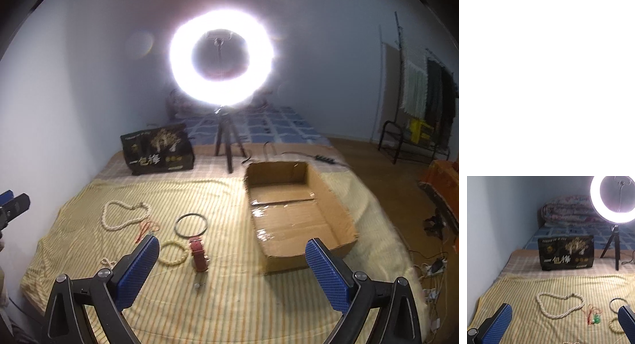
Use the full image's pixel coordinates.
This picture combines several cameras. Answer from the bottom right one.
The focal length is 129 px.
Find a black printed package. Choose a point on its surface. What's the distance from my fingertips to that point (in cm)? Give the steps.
Where the fingertips would meet: at (563, 302), depth ≈ 13.1 cm
Black printed package: at (566, 253), depth ≈ 54.3 cm
Forward = object depth - fingertip depth = 54.3 - 13.1 = 41.2 cm
Right of the fingertips ≈ 1.4 cm
Down from the fingertips ≈ -10.1 cm
Distance = √(forward² + right² + down²) = √(41.2² + 1.4² + (-10.1)²) = 42.4 cm
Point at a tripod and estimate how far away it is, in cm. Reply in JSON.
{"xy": [617, 242], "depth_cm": 54.5}
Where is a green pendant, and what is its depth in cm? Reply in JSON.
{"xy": [594, 317], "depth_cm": 35.1}
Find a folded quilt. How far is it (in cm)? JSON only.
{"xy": [567, 209], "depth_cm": 117.3}
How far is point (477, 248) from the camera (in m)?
0.385
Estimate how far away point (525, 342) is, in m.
0.281
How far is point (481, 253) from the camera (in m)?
0.409
